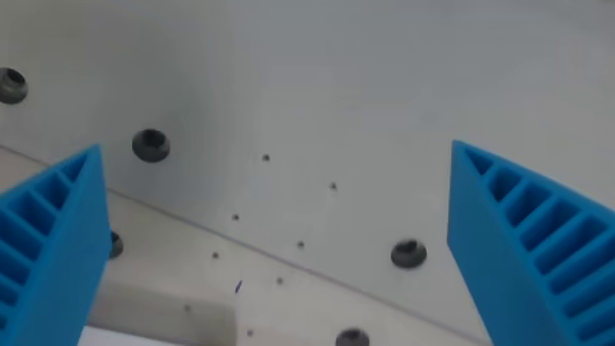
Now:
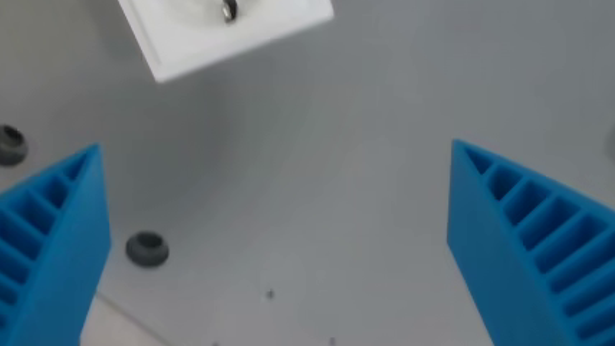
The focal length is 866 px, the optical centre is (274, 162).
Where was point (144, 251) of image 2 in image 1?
[152, 151]
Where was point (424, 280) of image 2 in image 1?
[393, 109]
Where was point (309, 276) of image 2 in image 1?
[293, 132]
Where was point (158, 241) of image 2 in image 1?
[162, 139]
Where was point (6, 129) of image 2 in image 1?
[8, 74]
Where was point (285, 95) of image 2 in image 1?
out of view
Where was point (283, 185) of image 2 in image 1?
[244, 57]
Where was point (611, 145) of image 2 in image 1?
out of view
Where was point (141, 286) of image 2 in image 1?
[156, 179]
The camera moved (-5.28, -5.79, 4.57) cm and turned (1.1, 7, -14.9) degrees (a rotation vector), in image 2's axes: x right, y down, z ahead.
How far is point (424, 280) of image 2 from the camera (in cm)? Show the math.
Same point in image 1: (393, 109)
Lens distortion: small
With the camera's turn undone = (393, 109) rotated by (-1.1, -7, 14.9) degrees = (295, 144)
Disparity in y = 144 - 280 = -136 px
Pixels from centre = 144 - 162 = -18 px
Depth = (focal length * move down - pixels from centre * move ahead) / disparity = (866 * (-5.79) - (-18) * 4.57) / (-136) = (-5014.14 - (-82.26)) / (-136) = -4931.88 / (-136) = 36.3 cm
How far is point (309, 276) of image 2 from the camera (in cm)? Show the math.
Same point in image 1: (293, 132)
Lens distortion: small
With the camera's turn undone = (293, 132) rotated by (-1.1, -7, 14.9) degrees = (193, 141)
Disparity in y = 141 - 276 = -135 px
Pixels from centre = 141 - 162 = -21 px
Depth = (focal length * move down - pixels from centre * move ahead) / disparity = (866 * (-5.79) - (-21) * 4.57) / (-135) = (-5014.14 - (-95.97)) / (-135) = -4918.17 / (-135) = 36.4 cm
